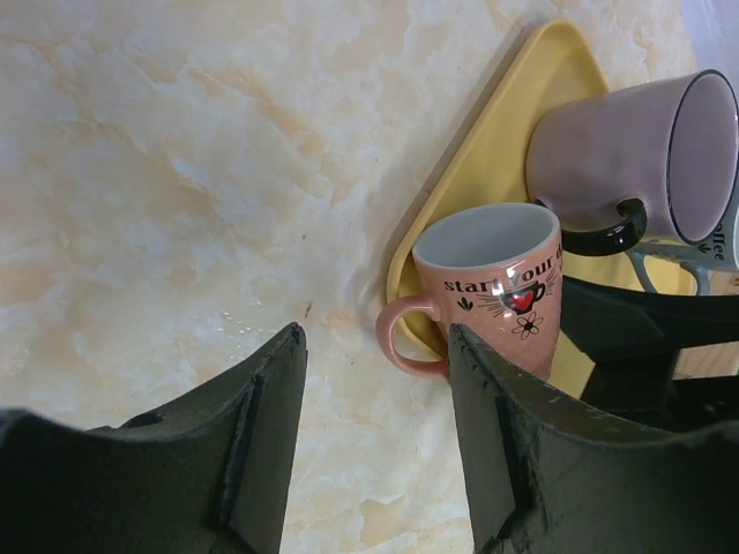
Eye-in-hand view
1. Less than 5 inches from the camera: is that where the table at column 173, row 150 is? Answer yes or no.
no
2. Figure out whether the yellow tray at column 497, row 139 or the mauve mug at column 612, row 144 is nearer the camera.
the mauve mug
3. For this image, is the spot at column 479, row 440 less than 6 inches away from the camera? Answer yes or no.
yes
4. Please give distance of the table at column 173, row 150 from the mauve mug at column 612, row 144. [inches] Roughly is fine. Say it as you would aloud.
eight inches
